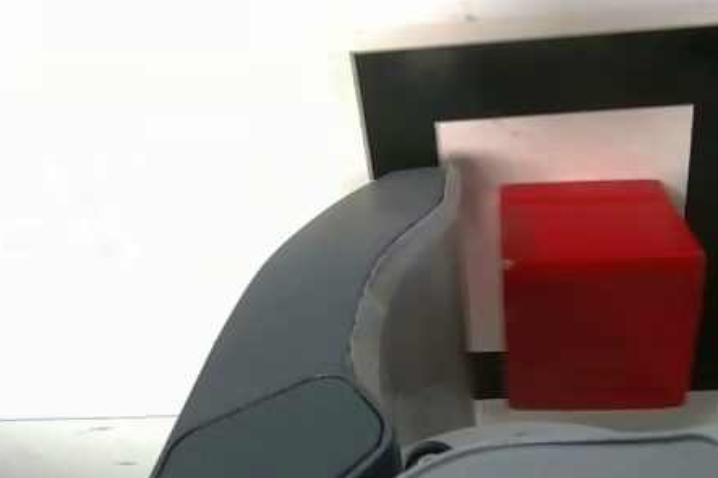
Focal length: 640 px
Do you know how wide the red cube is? 0.038 m.
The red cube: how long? 0.054 m.
